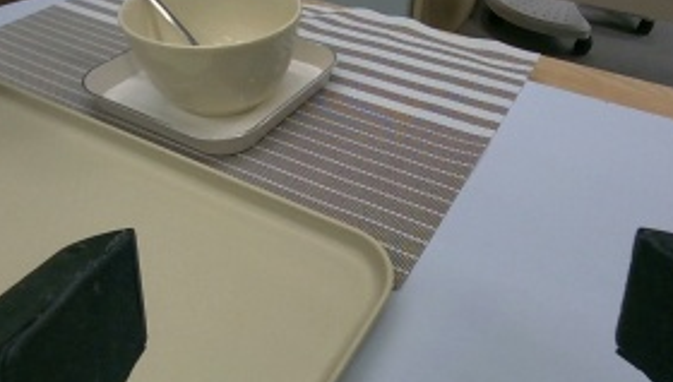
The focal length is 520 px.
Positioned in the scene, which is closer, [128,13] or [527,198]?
[527,198]

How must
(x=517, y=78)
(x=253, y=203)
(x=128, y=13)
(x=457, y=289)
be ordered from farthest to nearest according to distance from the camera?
(x=517, y=78)
(x=128, y=13)
(x=253, y=203)
(x=457, y=289)

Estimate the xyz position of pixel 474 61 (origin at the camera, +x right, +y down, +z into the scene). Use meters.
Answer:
(0.117, -0.109, 0.448)

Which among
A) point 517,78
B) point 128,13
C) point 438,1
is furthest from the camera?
point 438,1

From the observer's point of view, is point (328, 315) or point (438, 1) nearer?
point (328, 315)

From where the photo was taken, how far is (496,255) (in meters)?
0.282

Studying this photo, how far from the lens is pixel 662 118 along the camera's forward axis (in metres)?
0.388

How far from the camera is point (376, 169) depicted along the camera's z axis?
33.6 centimetres

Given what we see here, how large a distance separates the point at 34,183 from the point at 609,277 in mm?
332

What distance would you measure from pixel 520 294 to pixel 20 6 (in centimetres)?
53.6

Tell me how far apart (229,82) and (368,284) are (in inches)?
6.41

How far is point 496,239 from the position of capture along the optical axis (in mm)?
291

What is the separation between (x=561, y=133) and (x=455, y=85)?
91 mm

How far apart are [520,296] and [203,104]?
23.2 cm

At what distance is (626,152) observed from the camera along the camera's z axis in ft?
1.164

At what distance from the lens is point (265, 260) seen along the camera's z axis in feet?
0.892

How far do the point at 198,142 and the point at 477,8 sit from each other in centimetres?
190.4

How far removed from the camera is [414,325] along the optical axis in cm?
24.7

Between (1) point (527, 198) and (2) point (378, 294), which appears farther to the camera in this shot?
(1) point (527, 198)

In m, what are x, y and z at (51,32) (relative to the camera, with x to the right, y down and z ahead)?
(-0.257, -0.143, 0.475)

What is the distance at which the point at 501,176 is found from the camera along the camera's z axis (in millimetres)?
333

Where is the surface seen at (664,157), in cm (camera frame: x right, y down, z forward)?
(22.0, -2.2, 35.1)

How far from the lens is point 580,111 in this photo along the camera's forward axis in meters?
0.392
